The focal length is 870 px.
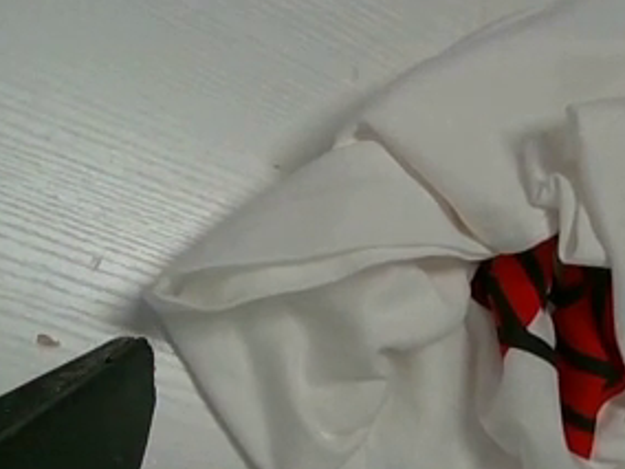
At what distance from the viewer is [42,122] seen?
0.974 feet

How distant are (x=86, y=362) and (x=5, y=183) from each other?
0.169 metres

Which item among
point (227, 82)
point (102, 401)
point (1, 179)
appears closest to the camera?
point (102, 401)

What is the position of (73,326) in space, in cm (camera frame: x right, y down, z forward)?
(-7.6, 3.0, 28.9)

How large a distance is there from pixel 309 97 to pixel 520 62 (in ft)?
0.269

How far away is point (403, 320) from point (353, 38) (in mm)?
120

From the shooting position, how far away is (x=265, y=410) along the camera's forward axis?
305 mm

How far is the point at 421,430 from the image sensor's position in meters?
0.322

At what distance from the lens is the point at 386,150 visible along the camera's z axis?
0.301m

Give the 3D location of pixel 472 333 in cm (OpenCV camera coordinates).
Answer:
(6.1, 3.8, 32.3)

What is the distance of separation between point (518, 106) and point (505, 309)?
7.6cm

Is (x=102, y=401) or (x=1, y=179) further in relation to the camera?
(x=1, y=179)

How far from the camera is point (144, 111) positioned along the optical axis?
1.018 ft

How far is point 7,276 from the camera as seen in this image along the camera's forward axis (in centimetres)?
28.4

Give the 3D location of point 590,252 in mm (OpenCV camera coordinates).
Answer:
(99, 6, 297)

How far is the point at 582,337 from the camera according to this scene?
1.067 ft

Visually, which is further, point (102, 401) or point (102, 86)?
point (102, 86)

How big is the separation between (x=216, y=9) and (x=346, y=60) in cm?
5.3

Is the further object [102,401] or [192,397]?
[192,397]

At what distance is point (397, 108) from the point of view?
302 millimetres

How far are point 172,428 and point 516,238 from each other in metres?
0.134

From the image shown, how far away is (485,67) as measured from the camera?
1.049 ft

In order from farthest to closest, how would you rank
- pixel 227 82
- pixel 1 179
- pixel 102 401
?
pixel 227 82
pixel 1 179
pixel 102 401
